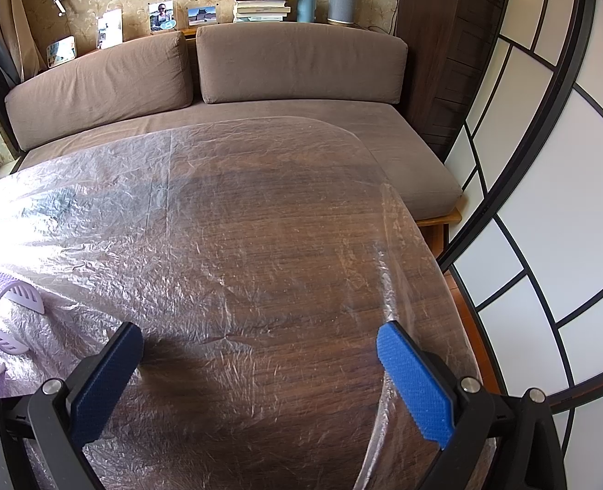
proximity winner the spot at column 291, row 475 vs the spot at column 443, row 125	the spot at column 291, row 475
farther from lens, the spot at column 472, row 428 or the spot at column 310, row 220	the spot at column 310, row 220
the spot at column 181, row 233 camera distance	13.6 centimetres
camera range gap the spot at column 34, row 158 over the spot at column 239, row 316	69.5 centimetres
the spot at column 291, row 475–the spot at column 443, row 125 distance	155.7 centimetres
